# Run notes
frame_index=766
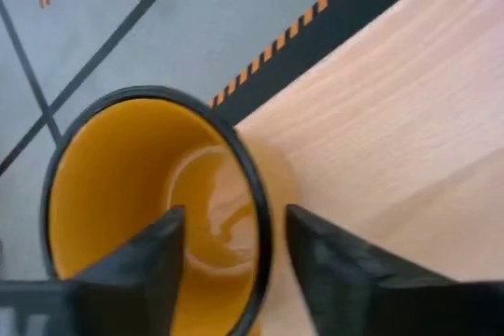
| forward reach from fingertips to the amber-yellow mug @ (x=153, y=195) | 71 mm. |
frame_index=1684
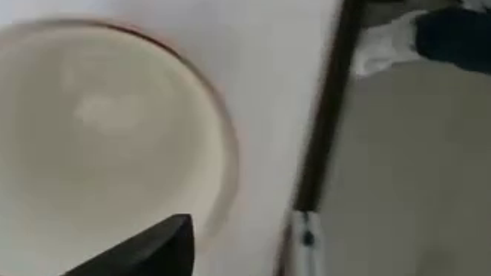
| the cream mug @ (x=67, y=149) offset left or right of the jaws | Left by 81 mm. |
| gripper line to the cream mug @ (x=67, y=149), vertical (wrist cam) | Up by 7 mm. |
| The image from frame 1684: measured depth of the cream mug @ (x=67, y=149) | 145 mm. |
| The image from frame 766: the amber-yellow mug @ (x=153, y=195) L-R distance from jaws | Left by 45 mm. |
